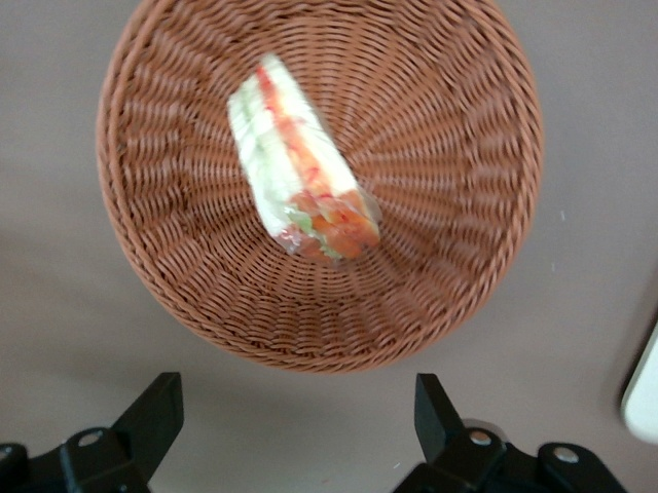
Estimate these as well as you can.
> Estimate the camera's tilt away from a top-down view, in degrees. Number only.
14
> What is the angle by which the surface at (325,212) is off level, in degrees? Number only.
29
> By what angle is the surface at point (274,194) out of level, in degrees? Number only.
37
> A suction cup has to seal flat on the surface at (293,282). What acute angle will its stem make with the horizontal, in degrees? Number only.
78
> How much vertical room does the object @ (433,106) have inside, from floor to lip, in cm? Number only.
4.4
